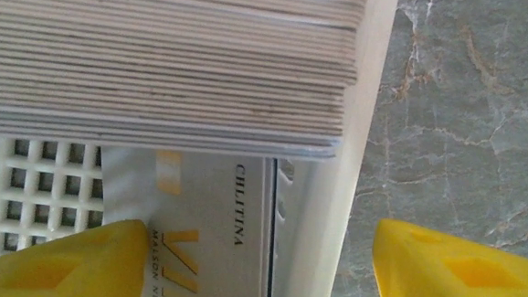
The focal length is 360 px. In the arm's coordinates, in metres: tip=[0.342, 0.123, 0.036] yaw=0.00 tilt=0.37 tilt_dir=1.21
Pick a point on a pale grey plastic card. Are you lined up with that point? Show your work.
Pale grey plastic card: pixel (211, 251)
Going straight down, the gripper lands at: (261, 236)
Gap right in the picture ≈ -0.013 m
Gap up in the picture ≈ 0.001 m
Picture right, in the arm's axes = (cos(yaw), sin(yaw)) = (cos(0.00), sin(0.00)) = (1.000, 0.000)
Picture up, in the arm's axes = (-sin(yaw), cos(yaw)) = (0.000, 1.000)
Move = gap right × picture right + gap up × picture up = -0.013 × (1.000, 0.000) + 0.001 × (0.000, 1.000) = (-0.013, 0.001) m
Target = tip + move = (0.342, 0.123) + (-0.013, 0.001) = (0.329, 0.124) m
Length of the move = √((-0.013)² + 0.001²) = 0.013 m
Lined up (within 0.02 m)? 0.013 < 0.02, so yes
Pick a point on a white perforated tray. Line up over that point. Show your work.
White perforated tray: pixel (19, 177)
Going straight down, the gripper lands at: (261, 236)
Gap right in the picture ≈ -0.067 m
Gap up in the picture ≈ 0.012 m
Picture right, in the arm's axes = (cos(yaw), sin(yaw)) = (cos(0.00), sin(0.00)) = (1.000, 0.000)
Picture up, in the arm's axes = (-sin(yaw), cos(yaw)) = (0.000, 1.000)
Move = gap right × picture right + gap up × picture up = -0.067 × (1.000, 0.000) + 0.012 × (0.000, 1.000) = (-0.067, 0.012) m
Target = tip + move = (0.342, 0.123) + (-0.067, 0.012) = (0.275, 0.135) m
Length of the move = √((-0.067)² + 0.012²) = 0.068 m
Lined up already (within 0.02 m)? 0.068 ≥ 0.02, so no
